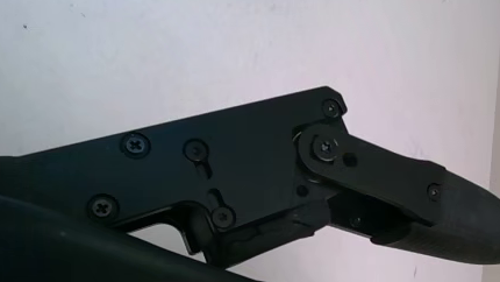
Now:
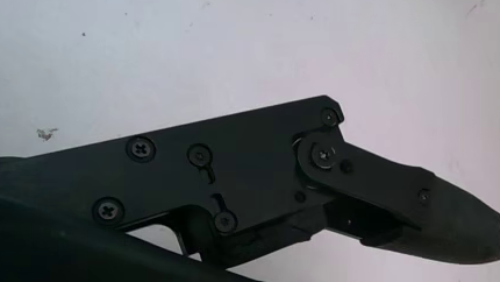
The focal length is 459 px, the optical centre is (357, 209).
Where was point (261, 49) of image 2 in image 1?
[219, 39]
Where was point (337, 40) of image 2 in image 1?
[302, 29]
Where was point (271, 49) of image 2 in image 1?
[230, 39]
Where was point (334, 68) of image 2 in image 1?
[297, 57]
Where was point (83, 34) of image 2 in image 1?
[24, 26]
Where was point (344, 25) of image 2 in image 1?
[310, 13]
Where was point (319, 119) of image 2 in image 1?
on the gripper
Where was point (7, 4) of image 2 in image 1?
out of view
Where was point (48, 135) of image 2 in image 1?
out of view
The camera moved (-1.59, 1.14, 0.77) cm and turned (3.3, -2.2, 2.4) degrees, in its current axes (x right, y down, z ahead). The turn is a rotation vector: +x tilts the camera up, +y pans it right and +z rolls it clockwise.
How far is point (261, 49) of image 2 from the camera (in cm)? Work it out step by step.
Match in image 1: (219, 39)
Lens distortion: small
With the camera's turn undone = (219, 39) rotated by (-3.3, 2.2, -2.4) degrees = (234, 75)
Shift in x = 234 - 261 = -27 px
Pixels from centre = 234 - 357 = -123 px
Depth = (focal length × move right - pixels from centre × move ahead) / shift = (459 × (-1.59) - (-123) × 0.77) / (-27) = (-729.81 - (-94.71)) / (-27) = -635.1 / (-27) = 23.5 cm
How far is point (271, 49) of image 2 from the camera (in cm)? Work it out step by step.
Match in image 1: (230, 39)
Lens distortion: small
With the camera's turn undone = (230, 39) rotated by (-3.3, 2.2, -2.4) degrees = (245, 75)
Shift in x = 245 - 271 = -26 px
Pixels from centre = 245 - 357 = -112 px
Depth = (focal length × move right - pixels from centre × move ahead) / shift = (459 × (-1.59) - (-112) × 0.77) / (-26) = (-729.81 - (-86.24)) / (-26) = -643.57 / (-26) = 24.8 cm
